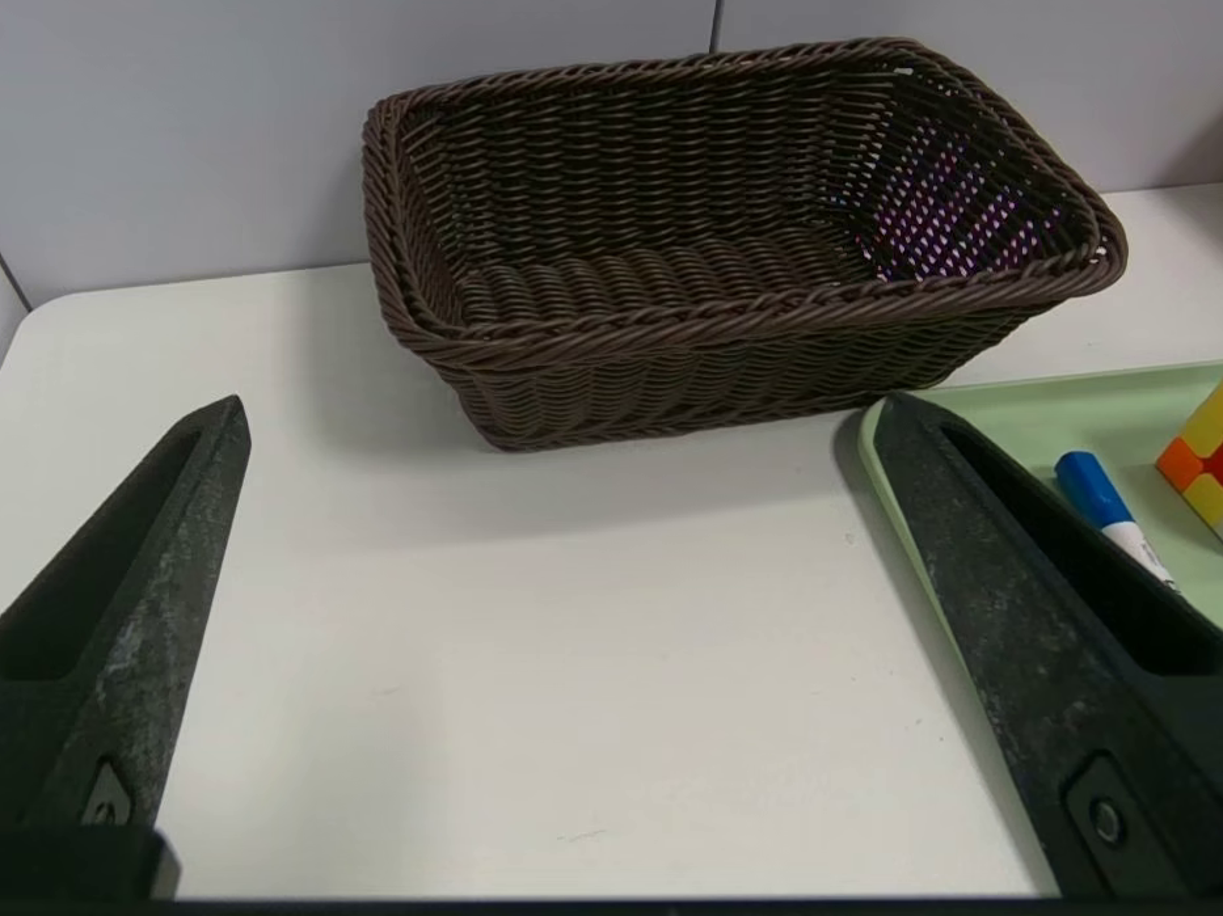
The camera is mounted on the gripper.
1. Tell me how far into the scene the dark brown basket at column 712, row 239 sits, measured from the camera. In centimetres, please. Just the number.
48.3
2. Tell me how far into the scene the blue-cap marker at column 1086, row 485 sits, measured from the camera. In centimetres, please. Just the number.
35.0
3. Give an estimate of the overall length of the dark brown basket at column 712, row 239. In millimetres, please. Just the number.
296
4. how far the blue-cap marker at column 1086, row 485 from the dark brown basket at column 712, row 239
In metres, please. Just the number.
0.224
